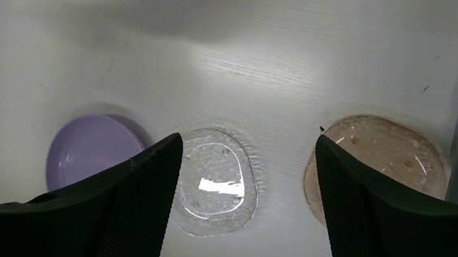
Q1. Still short of the purple plate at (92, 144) after the jaws advance 40 cm straight ahead?
A1. no

Q2. Quick one: lateral offset from the jaws to the purple plate? (in cm)
A2. left: 25.3

